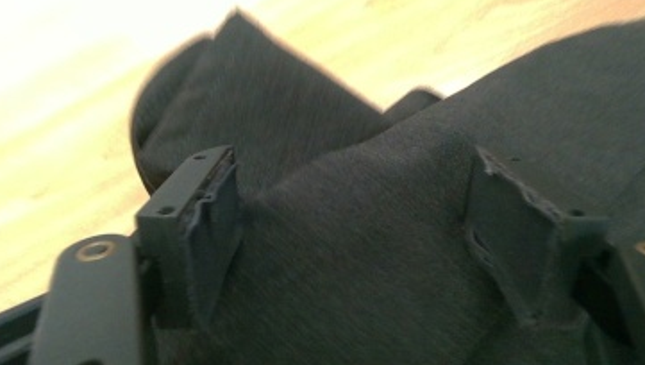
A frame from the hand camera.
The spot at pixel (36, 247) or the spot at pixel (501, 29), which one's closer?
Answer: spot at pixel (36, 247)
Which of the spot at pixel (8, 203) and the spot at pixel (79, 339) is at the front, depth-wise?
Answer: spot at pixel (79, 339)
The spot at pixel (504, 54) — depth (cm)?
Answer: 22.8
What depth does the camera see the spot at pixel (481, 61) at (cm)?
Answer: 22.6
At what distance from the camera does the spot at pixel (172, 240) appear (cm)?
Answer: 7.5
